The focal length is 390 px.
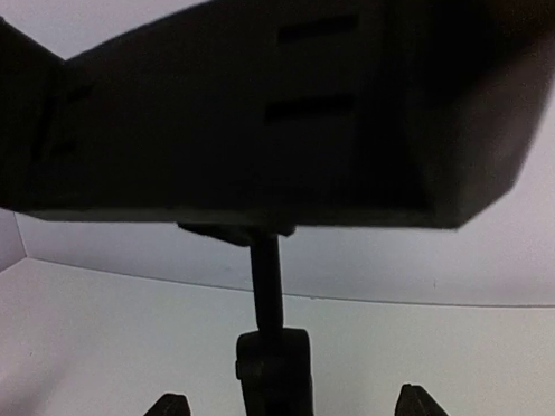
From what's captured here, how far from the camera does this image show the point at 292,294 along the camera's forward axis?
41.6cm

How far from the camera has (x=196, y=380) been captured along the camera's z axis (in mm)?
276

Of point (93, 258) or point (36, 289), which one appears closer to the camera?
point (36, 289)

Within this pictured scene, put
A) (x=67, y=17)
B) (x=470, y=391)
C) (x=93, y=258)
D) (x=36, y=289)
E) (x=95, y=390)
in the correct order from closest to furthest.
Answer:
(x=470, y=391) → (x=95, y=390) → (x=67, y=17) → (x=36, y=289) → (x=93, y=258)

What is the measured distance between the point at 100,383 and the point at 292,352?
0.268 meters

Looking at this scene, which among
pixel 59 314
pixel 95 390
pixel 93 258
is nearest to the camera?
pixel 95 390

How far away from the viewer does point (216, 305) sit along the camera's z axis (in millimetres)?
383

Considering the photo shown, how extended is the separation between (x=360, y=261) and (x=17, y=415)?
351mm

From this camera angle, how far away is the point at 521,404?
208 millimetres

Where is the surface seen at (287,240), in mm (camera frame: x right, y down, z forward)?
(10, 35, 403)

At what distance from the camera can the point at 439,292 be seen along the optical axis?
0.371 metres

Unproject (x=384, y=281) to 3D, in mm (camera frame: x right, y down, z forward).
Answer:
(111, 76, 385)

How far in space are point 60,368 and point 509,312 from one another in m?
0.419

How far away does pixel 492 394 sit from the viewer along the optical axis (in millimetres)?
224

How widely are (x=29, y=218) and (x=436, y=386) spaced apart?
1.965 ft

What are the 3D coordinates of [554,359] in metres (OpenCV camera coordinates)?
(0.225, 0.123, 0.240)

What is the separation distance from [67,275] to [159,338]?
223 mm

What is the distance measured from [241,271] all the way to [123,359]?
0.560 feet

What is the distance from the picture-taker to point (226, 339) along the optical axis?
32.8 centimetres

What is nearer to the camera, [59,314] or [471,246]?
[471,246]

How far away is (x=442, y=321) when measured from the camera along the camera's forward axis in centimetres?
31.8

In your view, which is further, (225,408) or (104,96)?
(225,408)

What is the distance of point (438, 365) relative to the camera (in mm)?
266
